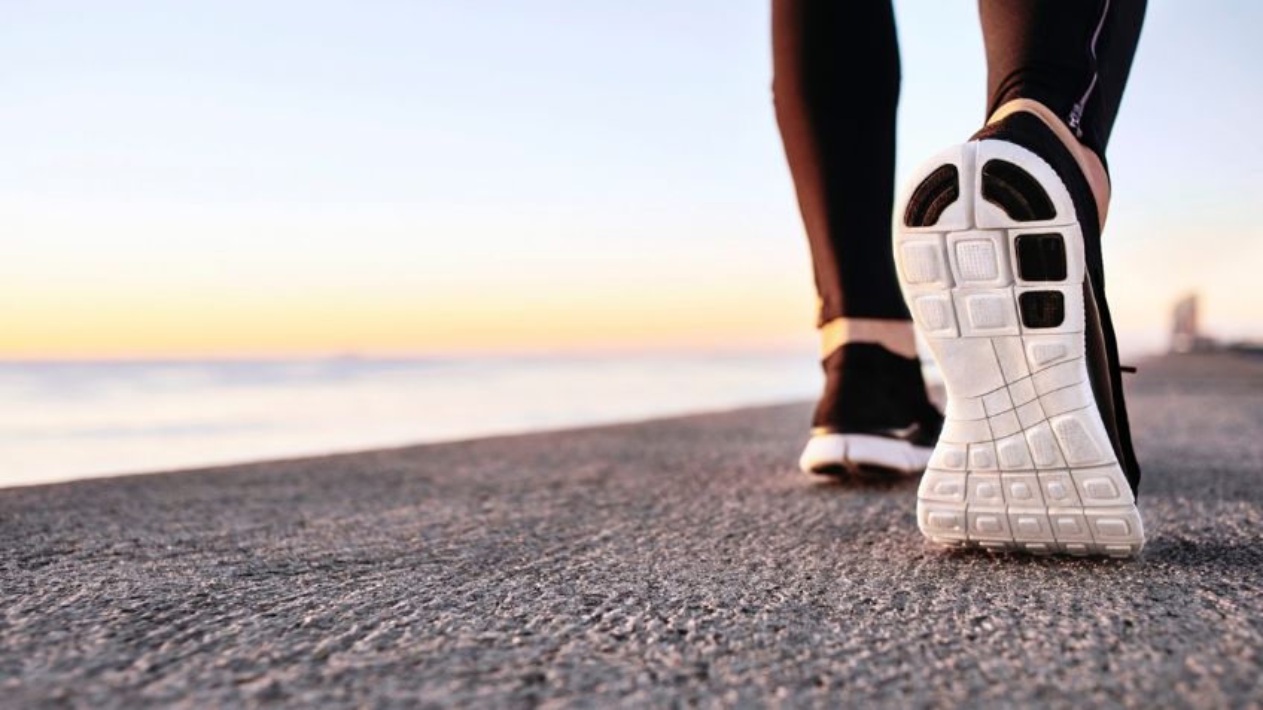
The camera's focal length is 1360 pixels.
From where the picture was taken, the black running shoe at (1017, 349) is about 76.8 cm away.
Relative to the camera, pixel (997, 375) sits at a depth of 77.6 cm.
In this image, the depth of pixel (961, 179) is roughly 75.8 cm.
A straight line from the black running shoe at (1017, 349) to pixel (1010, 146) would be 11.3 cm long.
